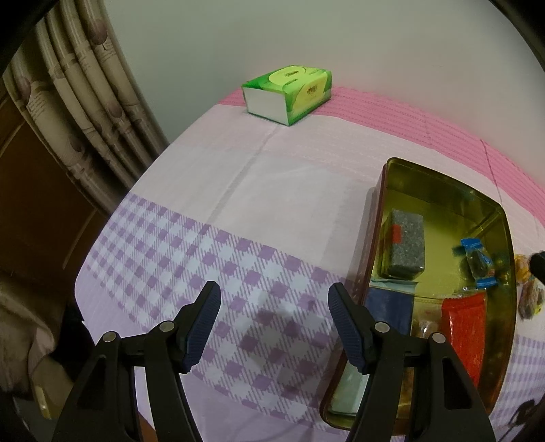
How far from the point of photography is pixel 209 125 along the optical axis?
0.329 metres

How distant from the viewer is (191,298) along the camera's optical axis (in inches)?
7.17

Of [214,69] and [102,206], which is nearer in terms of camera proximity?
[214,69]

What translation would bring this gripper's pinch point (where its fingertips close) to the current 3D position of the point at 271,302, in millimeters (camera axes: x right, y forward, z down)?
(-1, 39, 27)

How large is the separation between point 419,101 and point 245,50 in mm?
407

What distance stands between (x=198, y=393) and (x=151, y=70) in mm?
872

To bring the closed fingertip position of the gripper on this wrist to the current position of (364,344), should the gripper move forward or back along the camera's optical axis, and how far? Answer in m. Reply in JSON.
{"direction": "back", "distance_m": 0.065}

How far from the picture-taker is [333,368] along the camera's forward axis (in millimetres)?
138

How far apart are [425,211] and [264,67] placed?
46.1 centimetres

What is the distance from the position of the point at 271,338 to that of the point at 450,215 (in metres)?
0.243

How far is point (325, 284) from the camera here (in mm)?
174

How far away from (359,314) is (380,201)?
0.357 ft

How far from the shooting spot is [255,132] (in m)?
0.298

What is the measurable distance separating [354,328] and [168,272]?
0.191 meters

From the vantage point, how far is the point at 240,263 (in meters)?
0.192

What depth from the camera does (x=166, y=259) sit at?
20.7 cm

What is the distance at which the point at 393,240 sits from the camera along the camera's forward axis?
0.522 feet

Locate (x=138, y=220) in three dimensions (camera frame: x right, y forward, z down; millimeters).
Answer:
(-184, 243, -13)

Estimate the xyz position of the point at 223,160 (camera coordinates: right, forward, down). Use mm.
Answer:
(-68, 272, -95)

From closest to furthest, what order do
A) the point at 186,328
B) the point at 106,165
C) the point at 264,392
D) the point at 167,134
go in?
the point at 186,328
the point at 264,392
the point at 106,165
the point at 167,134

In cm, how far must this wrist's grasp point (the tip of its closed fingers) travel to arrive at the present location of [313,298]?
5.7

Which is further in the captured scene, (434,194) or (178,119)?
(178,119)

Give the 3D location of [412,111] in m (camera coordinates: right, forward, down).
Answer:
(0.276, 0.298, -0.234)

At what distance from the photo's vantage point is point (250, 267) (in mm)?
189

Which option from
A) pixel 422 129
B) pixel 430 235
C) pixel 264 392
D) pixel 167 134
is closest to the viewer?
pixel 264 392

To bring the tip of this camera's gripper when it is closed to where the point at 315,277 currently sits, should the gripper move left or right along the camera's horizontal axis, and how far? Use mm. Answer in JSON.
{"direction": "right", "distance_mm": 37}

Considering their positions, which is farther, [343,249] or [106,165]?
[106,165]
